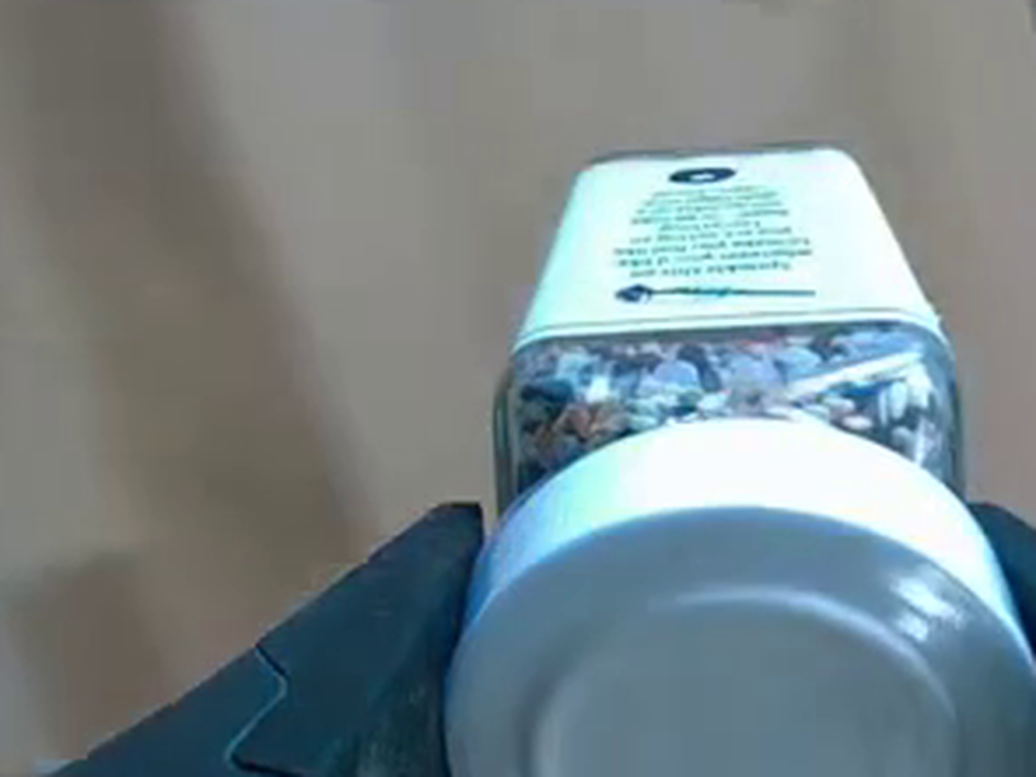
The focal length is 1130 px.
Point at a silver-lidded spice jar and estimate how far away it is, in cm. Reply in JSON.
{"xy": [743, 719], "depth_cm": 8.0}
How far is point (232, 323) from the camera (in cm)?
31.4
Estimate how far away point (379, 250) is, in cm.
27.0
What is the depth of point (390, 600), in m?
0.082
